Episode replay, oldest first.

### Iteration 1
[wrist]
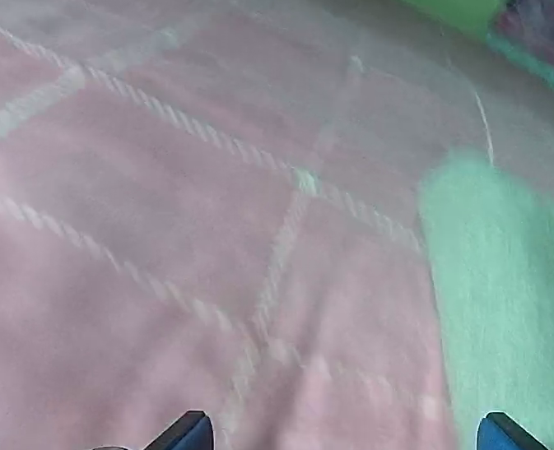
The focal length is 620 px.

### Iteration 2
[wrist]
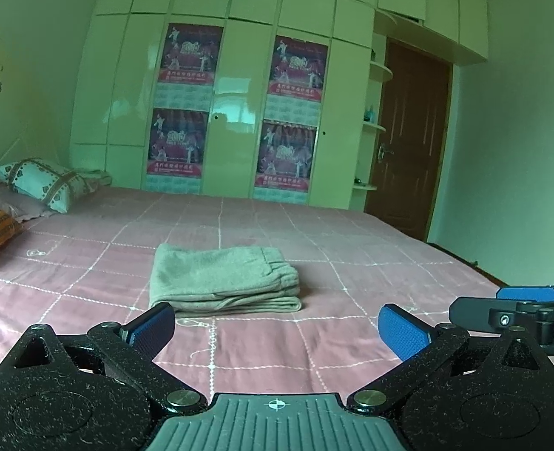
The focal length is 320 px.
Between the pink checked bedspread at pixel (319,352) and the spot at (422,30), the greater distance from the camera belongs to the spot at (422,30).
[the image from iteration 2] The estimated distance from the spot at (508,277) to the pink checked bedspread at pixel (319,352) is 269 cm.
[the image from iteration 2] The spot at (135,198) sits 134 cm from the camera.
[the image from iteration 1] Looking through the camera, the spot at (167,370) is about 20 cm away.
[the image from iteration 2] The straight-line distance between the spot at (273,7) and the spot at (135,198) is 168 cm.
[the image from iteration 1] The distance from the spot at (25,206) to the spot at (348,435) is 16 cm.
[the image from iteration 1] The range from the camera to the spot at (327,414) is 21 cm.
